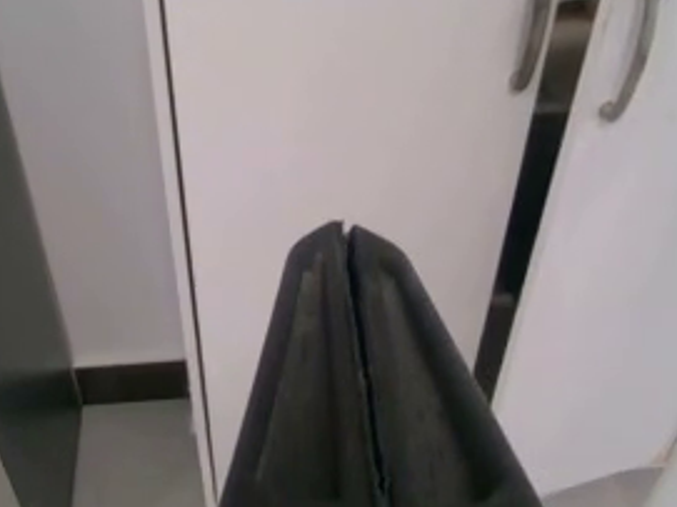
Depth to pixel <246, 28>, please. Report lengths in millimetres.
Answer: 518 mm
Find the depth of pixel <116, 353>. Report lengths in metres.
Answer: 1.083 m
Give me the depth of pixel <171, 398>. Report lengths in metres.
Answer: 1.129 m
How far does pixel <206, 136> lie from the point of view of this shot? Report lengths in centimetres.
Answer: 56.4 cm
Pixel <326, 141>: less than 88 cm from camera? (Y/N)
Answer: Y
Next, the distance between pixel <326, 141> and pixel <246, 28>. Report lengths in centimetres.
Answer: 10.2 cm
